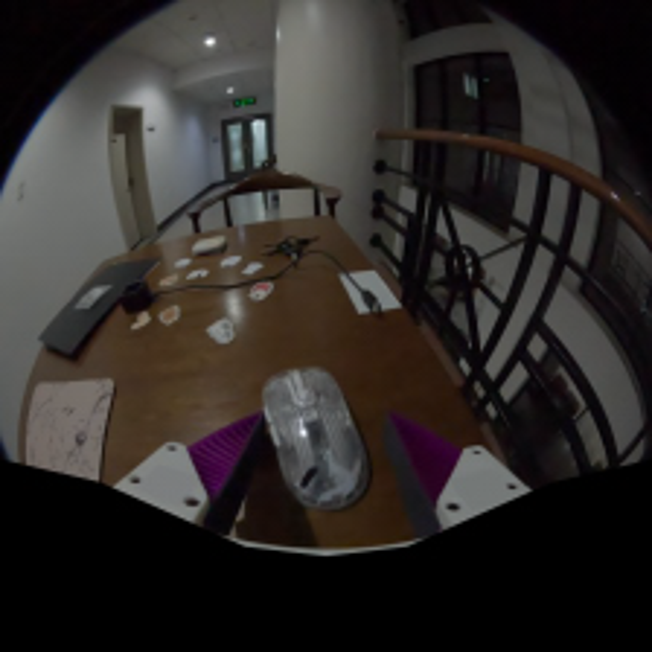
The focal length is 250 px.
Estimate the camera's range to the spot at pixel (208, 481).
Answer:
Judging by eye, the spot at pixel (208, 481) is 7.9 centimeters from the camera.
Estimate the camera's range to the spot at pixel (472, 339).
Answer:
Judging by eye, the spot at pixel (472, 339) is 77.8 centimeters from the camera.
Estimate the camera's range to the spot at pixel (359, 193).
Answer:
Judging by eye, the spot at pixel (359, 193) is 134.2 centimeters from the camera.
